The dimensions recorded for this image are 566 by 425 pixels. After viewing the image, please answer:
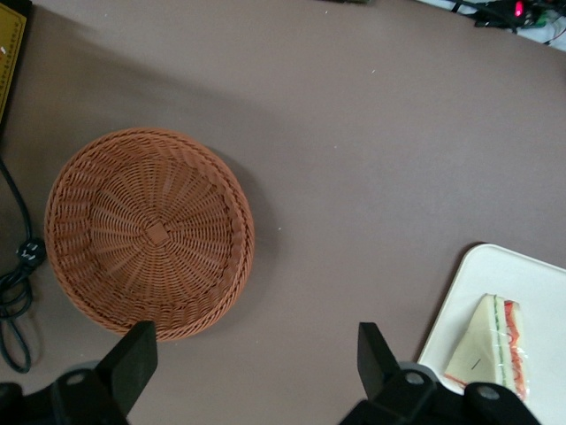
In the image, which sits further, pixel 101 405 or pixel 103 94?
pixel 103 94

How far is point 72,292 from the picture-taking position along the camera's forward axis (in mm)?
479

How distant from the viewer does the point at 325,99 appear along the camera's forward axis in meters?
0.477

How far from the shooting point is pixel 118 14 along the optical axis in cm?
48.2

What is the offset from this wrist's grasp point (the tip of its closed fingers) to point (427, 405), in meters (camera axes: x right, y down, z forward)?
(0.051, 0.000, -0.070)

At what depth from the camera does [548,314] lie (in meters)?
0.493

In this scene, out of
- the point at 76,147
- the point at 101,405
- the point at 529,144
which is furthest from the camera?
the point at 76,147

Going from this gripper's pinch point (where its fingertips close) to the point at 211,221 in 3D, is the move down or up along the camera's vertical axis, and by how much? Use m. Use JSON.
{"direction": "up", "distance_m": 0.046}

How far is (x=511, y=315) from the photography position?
0.478 metres

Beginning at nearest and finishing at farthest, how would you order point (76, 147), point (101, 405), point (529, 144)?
point (101, 405)
point (529, 144)
point (76, 147)

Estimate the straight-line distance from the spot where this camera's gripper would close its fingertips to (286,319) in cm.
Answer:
37.1

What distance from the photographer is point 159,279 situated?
50.9 cm

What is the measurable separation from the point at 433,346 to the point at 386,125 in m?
0.332

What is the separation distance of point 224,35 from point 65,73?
0.240m

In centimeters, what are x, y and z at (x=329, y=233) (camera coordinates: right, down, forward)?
(6.4, 2.4, 50.0)

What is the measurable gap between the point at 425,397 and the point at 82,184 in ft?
1.678

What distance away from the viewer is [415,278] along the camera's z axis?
1.641 feet

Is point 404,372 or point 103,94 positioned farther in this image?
point 103,94

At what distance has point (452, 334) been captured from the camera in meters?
0.505

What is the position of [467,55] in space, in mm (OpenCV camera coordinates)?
(245, -217, 458)

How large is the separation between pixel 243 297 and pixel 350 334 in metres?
0.171

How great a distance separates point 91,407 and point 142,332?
4.7cm

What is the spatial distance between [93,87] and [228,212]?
0.888ft

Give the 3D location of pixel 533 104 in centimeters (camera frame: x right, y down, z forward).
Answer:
(33.5, -15.1, 46.0)

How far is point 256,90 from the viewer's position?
48.2cm

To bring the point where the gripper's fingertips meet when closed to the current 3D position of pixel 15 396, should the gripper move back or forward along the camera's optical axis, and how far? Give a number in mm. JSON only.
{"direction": "back", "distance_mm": 62}
